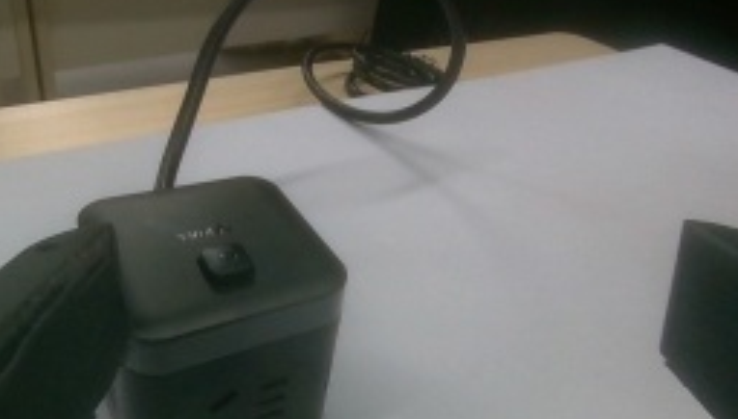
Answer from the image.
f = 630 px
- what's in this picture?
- A dark cube-shaped power strip with a cable sits on a white surface over a light wood table, with dark gripper fingers at the left and right edges.
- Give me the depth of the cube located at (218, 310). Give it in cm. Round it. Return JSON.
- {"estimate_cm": 15}
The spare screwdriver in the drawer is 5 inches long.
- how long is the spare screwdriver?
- The spare screwdriver is 5 inches long.
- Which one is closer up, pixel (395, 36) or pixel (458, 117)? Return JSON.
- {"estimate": "pixel (458, 117)"}
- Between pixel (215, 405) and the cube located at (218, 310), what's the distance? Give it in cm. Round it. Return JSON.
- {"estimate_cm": 3}
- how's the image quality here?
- It's dim, soft and a bit grainy.
